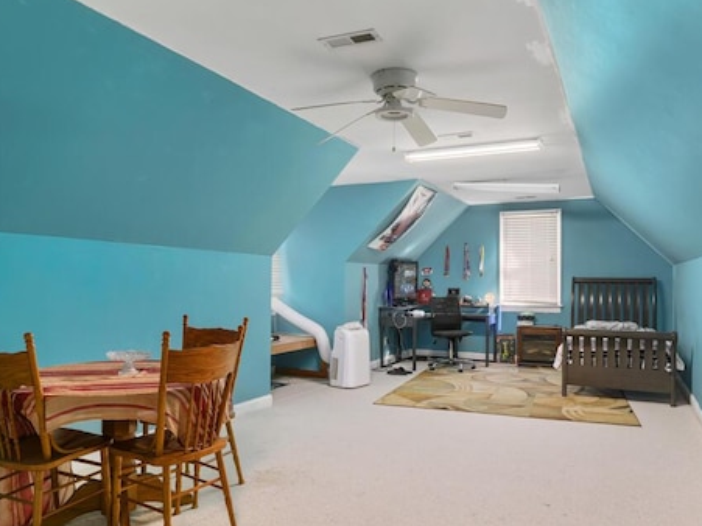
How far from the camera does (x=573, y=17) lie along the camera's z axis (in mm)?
2490

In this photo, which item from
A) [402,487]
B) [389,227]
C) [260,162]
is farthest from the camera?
[389,227]

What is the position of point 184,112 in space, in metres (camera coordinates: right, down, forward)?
(-1.05, -0.94, 3.55)

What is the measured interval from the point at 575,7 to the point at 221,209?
3057 mm

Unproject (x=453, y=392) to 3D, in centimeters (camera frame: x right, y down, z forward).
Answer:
(119, 151, 636)

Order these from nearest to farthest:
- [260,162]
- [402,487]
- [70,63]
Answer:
[70,63] < [402,487] < [260,162]

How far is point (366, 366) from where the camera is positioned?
270 inches

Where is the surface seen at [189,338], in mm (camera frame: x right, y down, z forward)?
(-1084, 508, 3701)

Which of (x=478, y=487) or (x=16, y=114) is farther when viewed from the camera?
(x=478, y=487)

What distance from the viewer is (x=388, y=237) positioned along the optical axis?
7964 mm

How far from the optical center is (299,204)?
540cm

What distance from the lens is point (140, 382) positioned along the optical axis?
263cm

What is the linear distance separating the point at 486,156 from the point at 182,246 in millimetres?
3198

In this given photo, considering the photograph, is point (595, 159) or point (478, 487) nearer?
point (478, 487)

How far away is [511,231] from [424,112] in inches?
211

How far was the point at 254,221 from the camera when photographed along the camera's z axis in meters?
5.08

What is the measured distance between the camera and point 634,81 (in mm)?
2594

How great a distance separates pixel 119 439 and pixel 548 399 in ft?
15.6

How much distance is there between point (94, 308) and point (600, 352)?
5.06m

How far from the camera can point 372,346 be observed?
26.7 ft

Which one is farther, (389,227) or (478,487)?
(389,227)

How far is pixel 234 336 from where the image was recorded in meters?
3.43

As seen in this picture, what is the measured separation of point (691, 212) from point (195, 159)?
3.46 m
